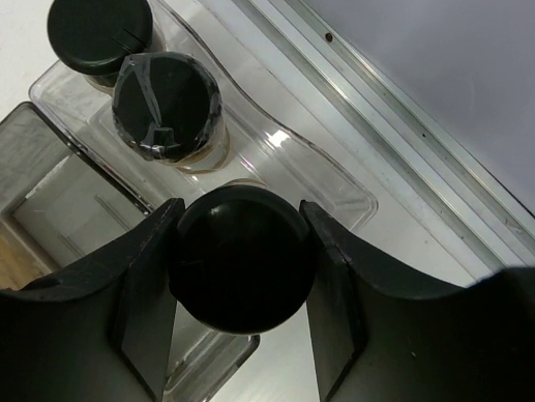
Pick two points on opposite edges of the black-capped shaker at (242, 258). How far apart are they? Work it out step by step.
Physical size ≈ 4.0 cm
Edges: (242, 184), (242, 334)
Size in the image = 334 − 184 = 150 px
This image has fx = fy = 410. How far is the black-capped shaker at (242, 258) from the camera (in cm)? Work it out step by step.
Distance = focal length × physical size ÷ size in the image = 410 × 4.0 ÷ 150 = 10.9 cm
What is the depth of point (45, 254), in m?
0.246
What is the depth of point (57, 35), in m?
0.154
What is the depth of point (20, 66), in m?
0.265
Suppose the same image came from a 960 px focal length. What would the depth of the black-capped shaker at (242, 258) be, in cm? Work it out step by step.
Distance = focal length × physical size ÷ size in the image = 960 × 4.0 ÷ 150 = 25.6 cm
